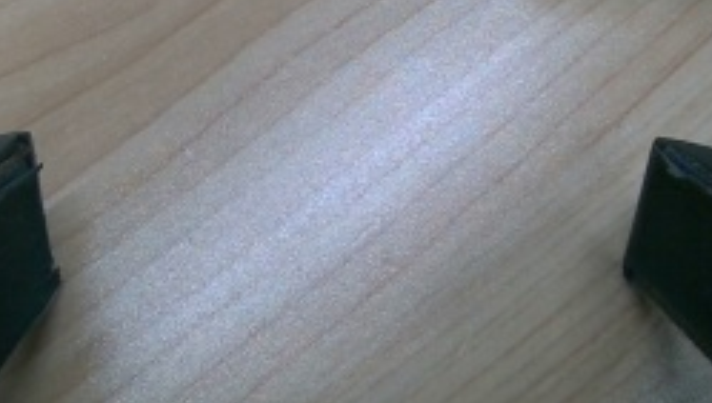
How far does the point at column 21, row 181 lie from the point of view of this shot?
around 7.4 centimetres
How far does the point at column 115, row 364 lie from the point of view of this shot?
around 9.1 centimetres
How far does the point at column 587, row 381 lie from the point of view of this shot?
around 9.9 centimetres
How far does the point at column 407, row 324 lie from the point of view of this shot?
around 9.9 centimetres
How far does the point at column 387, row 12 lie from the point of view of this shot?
around 11.9 centimetres
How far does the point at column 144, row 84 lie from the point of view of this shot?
around 10.8 centimetres
